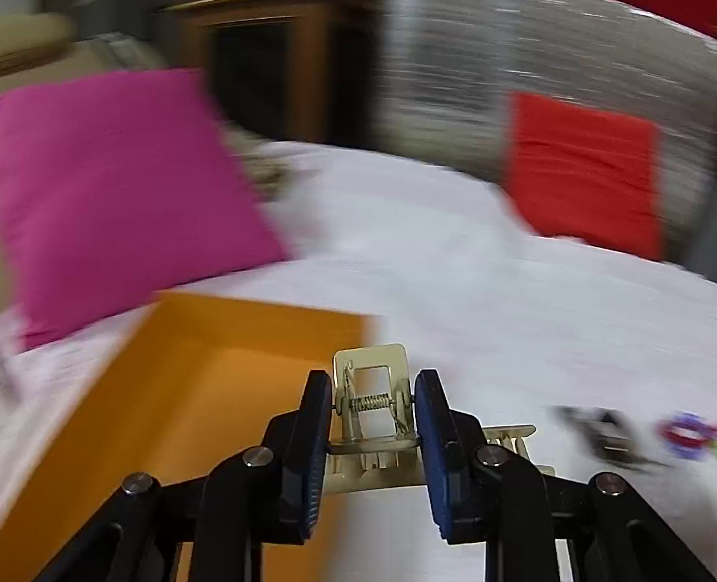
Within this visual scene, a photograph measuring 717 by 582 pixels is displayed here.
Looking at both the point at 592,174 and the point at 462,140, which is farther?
the point at 462,140

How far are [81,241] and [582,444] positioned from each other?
1.704ft

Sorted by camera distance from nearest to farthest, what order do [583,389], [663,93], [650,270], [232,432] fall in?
[232,432], [583,389], [650,270], [663,93]

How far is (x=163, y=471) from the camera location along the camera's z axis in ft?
0.792

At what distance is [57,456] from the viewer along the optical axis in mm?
198

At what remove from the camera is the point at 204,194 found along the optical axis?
462 millimetres

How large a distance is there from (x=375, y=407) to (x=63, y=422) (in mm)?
235

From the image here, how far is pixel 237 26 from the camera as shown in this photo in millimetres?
782

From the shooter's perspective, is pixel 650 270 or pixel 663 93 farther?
pixel 663 93

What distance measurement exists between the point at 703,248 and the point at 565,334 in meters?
0.952

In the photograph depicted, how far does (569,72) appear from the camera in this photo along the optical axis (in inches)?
30.95

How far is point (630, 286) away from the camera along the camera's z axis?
52.1 centimetres

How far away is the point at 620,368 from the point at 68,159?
2.135ft

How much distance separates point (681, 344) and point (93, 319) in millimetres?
720

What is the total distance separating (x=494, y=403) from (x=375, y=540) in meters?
0.162

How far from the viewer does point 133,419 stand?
278 millimetres

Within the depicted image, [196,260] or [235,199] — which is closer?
[196,260]

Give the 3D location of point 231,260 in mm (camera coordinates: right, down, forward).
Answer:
(-161, -38, 488)

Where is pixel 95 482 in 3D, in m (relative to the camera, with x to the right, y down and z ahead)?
(-0.196, 0.144, 0.223)

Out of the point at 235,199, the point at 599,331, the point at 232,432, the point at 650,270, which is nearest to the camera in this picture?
the point at 232,432

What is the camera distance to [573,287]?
1.670ft

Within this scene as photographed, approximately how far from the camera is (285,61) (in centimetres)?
81.3

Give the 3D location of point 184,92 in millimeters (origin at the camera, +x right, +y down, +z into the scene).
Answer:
(-261, -293, 498)
